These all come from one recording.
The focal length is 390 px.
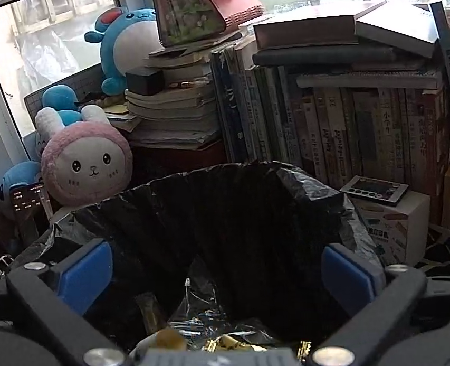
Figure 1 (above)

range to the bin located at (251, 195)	31.5 centimeters
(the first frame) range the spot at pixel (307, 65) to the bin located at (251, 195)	27.2 centimeters
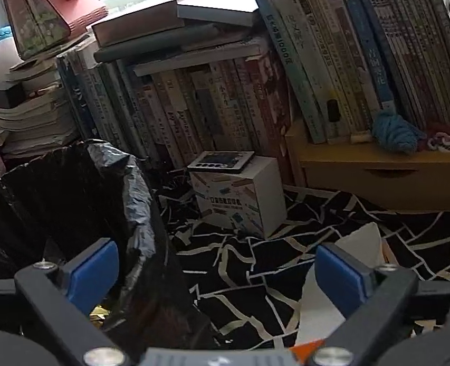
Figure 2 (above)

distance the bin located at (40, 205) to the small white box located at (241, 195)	25.1 centimeters
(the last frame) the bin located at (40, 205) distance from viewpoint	35.0 centimeters
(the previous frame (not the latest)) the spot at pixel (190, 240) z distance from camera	35.9 centimeters
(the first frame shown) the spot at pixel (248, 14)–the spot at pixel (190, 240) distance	42.1 centimeters
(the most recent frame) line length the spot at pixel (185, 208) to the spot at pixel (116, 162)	34.9 centimeters
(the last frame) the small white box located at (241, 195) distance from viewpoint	50.5 centimeters
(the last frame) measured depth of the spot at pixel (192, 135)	58.0 centimeters
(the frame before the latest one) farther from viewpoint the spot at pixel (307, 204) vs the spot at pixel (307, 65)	the spot at pixel (307, 65)
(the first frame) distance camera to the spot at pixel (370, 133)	50.9 centimeters
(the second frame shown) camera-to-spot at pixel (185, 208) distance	60.1 centimeters
